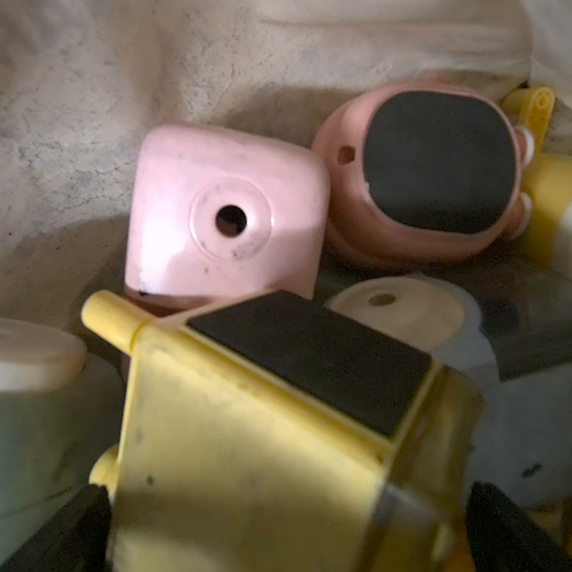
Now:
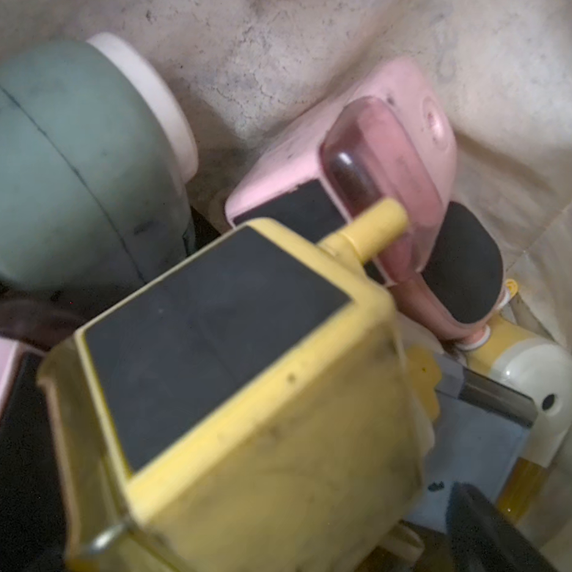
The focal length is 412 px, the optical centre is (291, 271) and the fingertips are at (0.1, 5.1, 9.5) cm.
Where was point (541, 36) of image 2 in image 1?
out of view
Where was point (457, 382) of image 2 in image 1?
[489, 368]
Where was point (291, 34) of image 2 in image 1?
[60, 117]
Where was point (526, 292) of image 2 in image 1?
[565, 95]
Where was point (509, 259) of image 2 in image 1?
[522, 71]
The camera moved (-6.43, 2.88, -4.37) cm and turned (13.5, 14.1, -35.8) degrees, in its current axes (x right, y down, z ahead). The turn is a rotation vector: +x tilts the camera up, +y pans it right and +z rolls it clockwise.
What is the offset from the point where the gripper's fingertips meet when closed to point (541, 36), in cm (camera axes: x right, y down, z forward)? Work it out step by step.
Match in image 1: out of view, so can't triangulate
Estimated depth: about 13.0 cm
Right of the camera: about 7.9 cm
Down from the camera: about -7.0 cm
Offset = (right, down, depth) - fingertips = (7.9, -7.0, 13.0) - (0.1, 5.1, 9.5) = (7.8, -12.1, 3.5) cm
Is that point where the fingertips would close? no
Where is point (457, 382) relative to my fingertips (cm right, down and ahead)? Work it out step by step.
Match in image 1: (489, 368)
Lens distortion: small
With the camera's turn undone = (489, 368) rotated by (-13.5, -14.1, 35.8) degrees = (270, 538)
Disparity in x = 270 - 457 = -187 px
Pixels from centre = 270 - 291 = -21 px
Depth = (focal length * move right - pixels from centre * move ahead) / disparity = (412 * (-6.43) - (-21) * (-4.37)) / (-187) = (-2649.16 - 91.77) / (-187) = -2740.93 / (-187) = 14.7 cm
Right of the camera: about 5.9 cm
Down from the camera: about 3.7 cm
Offset = (right, down, depth) - fingertips = (5.9, 3.7, 14.7) - (0.1, 5.1, 9.5) = (5.8, -1.4, 5.2) cm
Is that point where the fingertips would close? no
